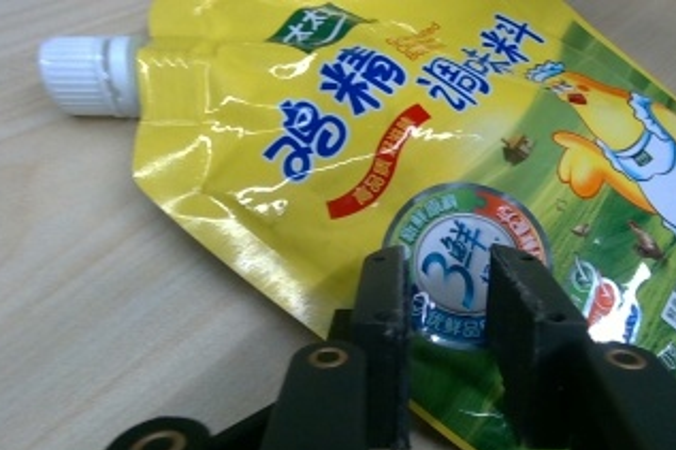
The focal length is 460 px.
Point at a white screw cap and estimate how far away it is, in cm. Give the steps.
Position in the image: (88, 65)
Endpoints: (90, 37), (90, 114)
Size in pixels = 114 - 37 = 77 px
Real size ≈ 2.0 cm
Distance = focal length · real size / size in pixels = 460 · 2.0 / 77 = 11.9 cm
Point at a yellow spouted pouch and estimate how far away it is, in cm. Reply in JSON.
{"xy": [442, 129], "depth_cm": 11.2}
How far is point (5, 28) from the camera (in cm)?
13.9
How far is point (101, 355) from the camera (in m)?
0.11
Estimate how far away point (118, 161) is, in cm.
12.8
